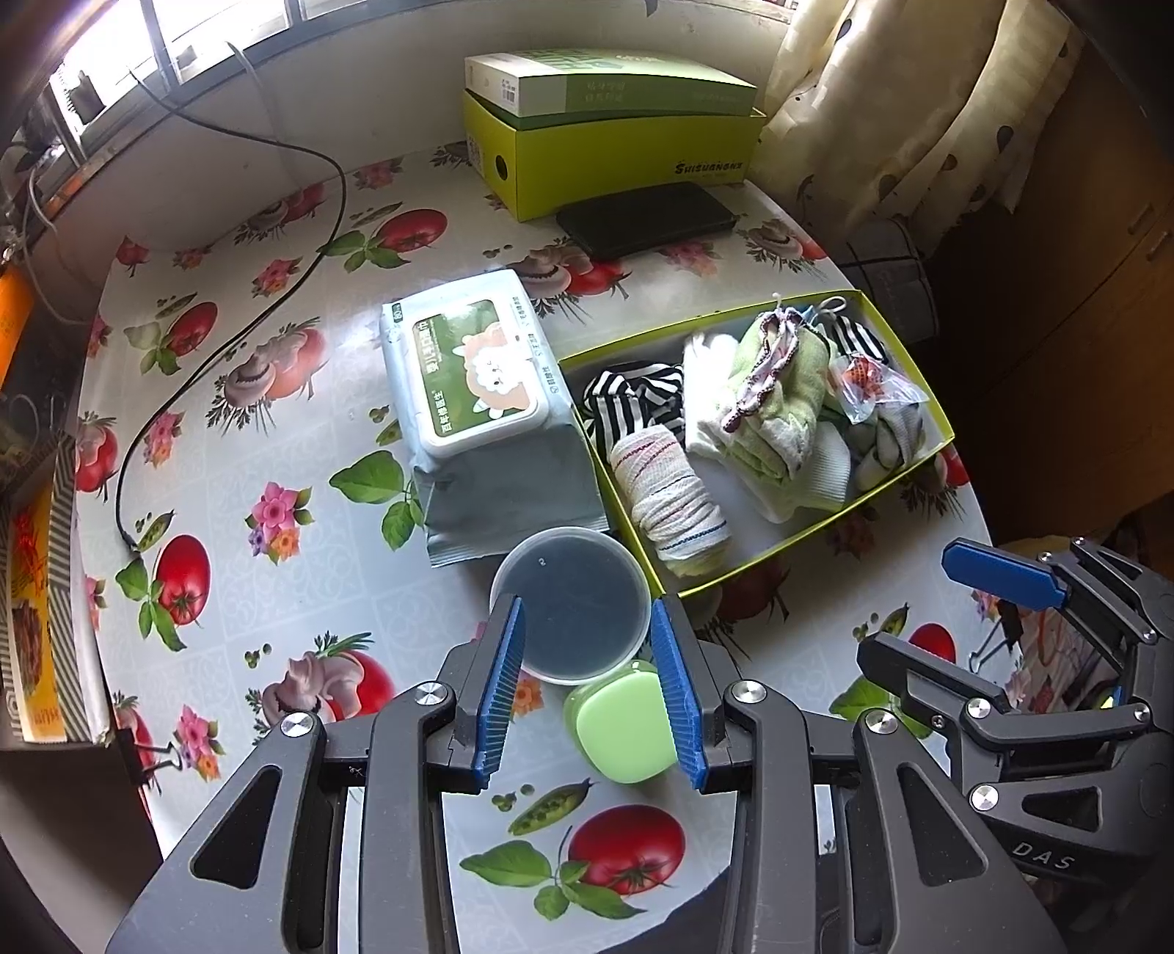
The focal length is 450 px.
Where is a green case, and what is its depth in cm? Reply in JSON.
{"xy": [624, 723], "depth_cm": 17.4}
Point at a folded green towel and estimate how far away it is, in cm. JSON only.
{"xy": [784, 387], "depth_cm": 21.7}
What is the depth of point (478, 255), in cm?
33.3
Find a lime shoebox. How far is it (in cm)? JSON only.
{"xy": [632, 158], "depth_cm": 32.7}
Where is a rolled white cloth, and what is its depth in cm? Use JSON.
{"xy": [672, 507], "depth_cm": 22.3}
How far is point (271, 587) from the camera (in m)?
0.24
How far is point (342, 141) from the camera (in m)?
0.32
